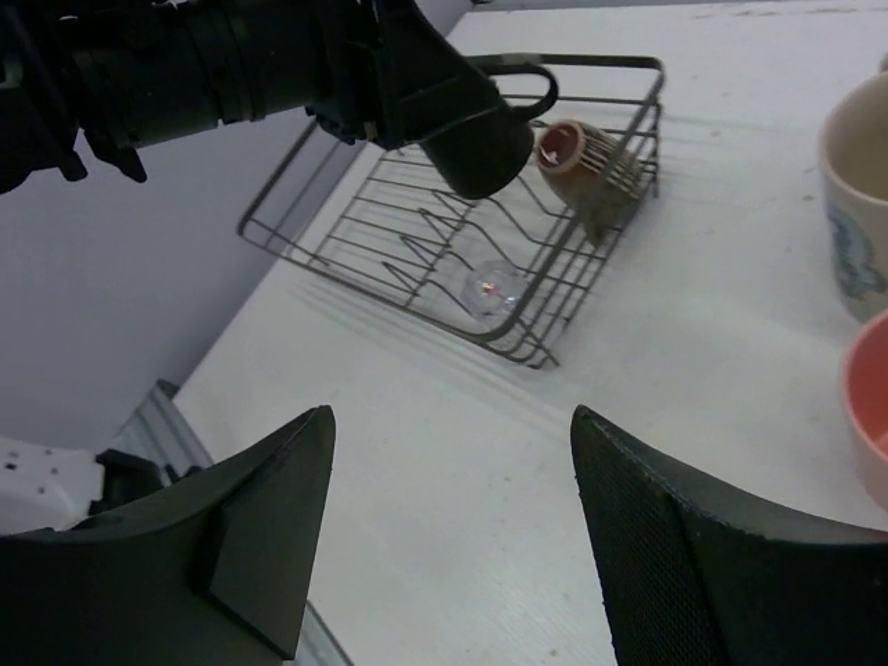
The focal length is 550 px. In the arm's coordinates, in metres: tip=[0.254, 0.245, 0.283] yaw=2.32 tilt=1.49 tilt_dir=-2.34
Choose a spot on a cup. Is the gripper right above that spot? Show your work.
Cup: pixel (855, 131)
Spot straight below the gripper: (675, 574)
Error right in the picture ≈ 0.157 m
Error up in the picture ≈ 0.176 m
Picture right, in the arm's axes = (cos(yaw), sin(yaw)) = (cos(2.32), sin(2.32)) = (-0.681, 0.732)
Picture up, in the arm's axes = (-sin(yaw), cos(yaw)) = (-0.732, -0.681)
Move = error right × picture right + error up × picture up = 0.157 × (-0.681, 0.732) + 0.176 × (-0.732, -0.681) = (-0.236, -0.005) m
Target = tip + move = (0.254, 0.245) + (-0.236, -0.005) = (0.018, 0.240) m
Distance to move = √((-0.236)² + (-0.005)²) = 0.236 m
Lined up (within 0.02 m)? 0.236 ≥ 0.02, so no
